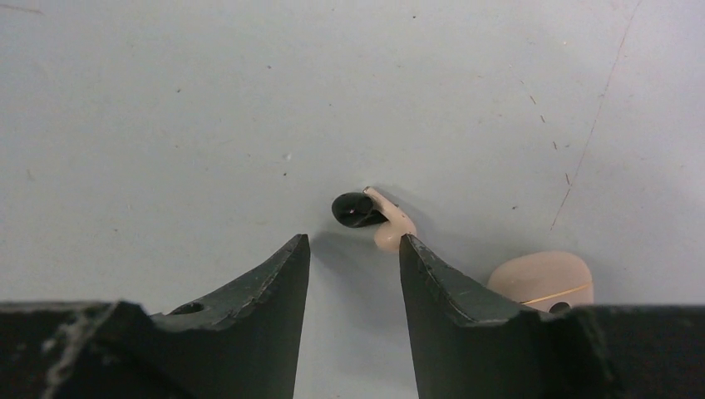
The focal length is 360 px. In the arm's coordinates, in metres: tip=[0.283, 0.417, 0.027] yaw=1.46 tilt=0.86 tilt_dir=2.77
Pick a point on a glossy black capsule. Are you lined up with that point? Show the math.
Glossy black capsule: pixel (356, 214)
Where the gripper would land if it went straight down: (347, 237)
Offset right in the image ~ 0.001 m
Offset up in the image ~ 0.011 m
Image right, in the arm's axes = (cos(yaw), sin(yaw)) = (cos(1.46), sin(1.46)) = (0.111, 0.994)
Image up, in the arm's axes = (-sin(yaw), cos(yaw)) = (-0.994, 0.111)
Move = offset right * image right + offset up * image up = 0.001 * (0.111, 0.994) + 0.011 * (-0.994, 0.111) = (-0.011, 0.002) m
New position = tip + move = (0.283, 0.417) + (-0.011, 0.002) = (0.272, 0.419) m
Distance to move = sqrt((-0.011)**2 + 0.002**2) = 0.011 m
Lined up (within 0.02 m)? 0.011 < 0.02, so yes
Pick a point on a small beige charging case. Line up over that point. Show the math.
Small beige charging case: pixel (544, 278)
Where the gripper would land if it went straight down: (347, 237)
Offset right in the image ~ 0.089 m
Offset up in the image ~ -0.020 m
Image right, in the arm's axes = (cos(yaw), sin(yaw)) = (cos(1.46), sin(1.46)) = (0.111, 0.994)
Image up, in the arm's axes = (-sin(yaw), cos(yaw)) = (-0.994, 0.111)
Move = offset right * image right + offset up * image up = 0.089 * (0.111, 0.994) + (-0.020) * (-0.994, 0.111) = (0.030, 0.086) m
New position = tip + move = (0.283, 0.417) + (0.030, 0.086) = (0.313, 0.503) m
Distance to move = sqrt(0.030**2 + 0.086**2) = 0.091 m
Lined up before moving (within 0.02 m)? 0.091 >= 0.02, so no
